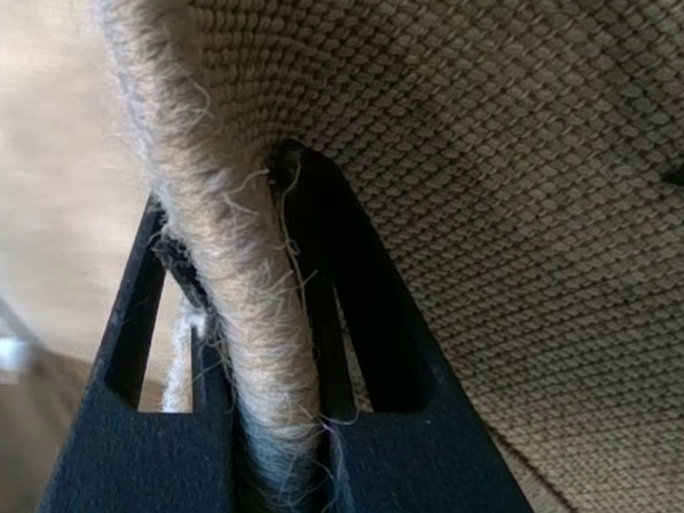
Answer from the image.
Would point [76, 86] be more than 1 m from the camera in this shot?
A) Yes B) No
B) No

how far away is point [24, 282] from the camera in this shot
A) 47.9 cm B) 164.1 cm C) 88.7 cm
C) 88.7 cm

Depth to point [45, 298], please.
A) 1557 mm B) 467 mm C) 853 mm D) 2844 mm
C) 853 mm

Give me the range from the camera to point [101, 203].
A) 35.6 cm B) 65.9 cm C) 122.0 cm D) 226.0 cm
B) 65.9 cm

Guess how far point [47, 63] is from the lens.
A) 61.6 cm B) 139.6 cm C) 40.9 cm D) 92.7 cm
A) 61.6 cm

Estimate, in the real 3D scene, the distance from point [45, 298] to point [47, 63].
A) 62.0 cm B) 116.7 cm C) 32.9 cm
C) 32.9 cm

